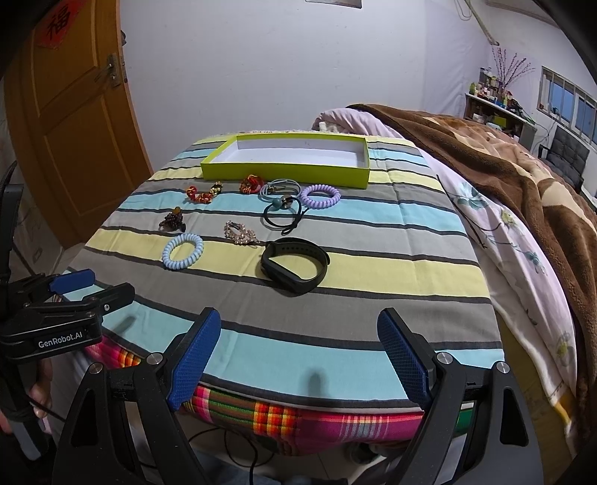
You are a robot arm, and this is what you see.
depth of the spot at column 246, row 125 (inches) = 49.3
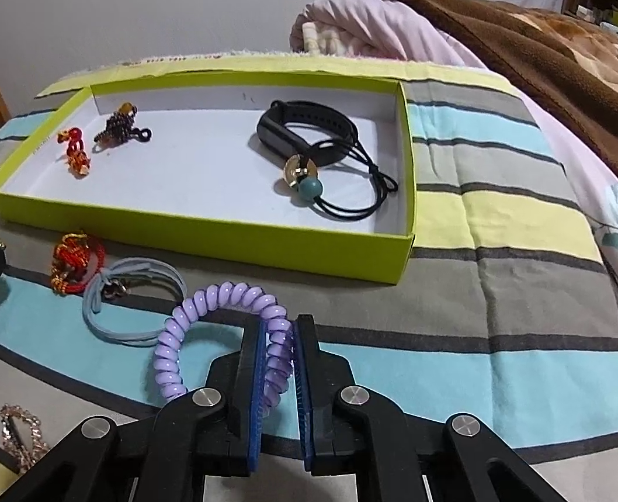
depth of the spot at column 391, row 220 (inches) = 7.4
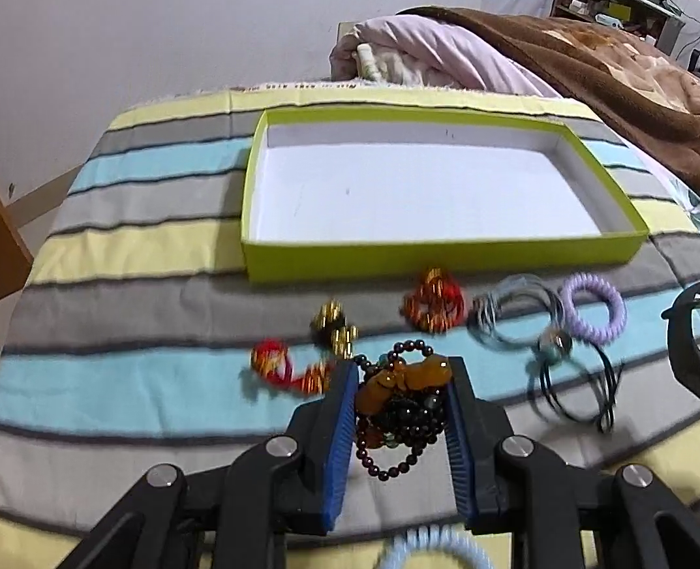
depth of the spot at column 299, row 6 (inches) = 42.6
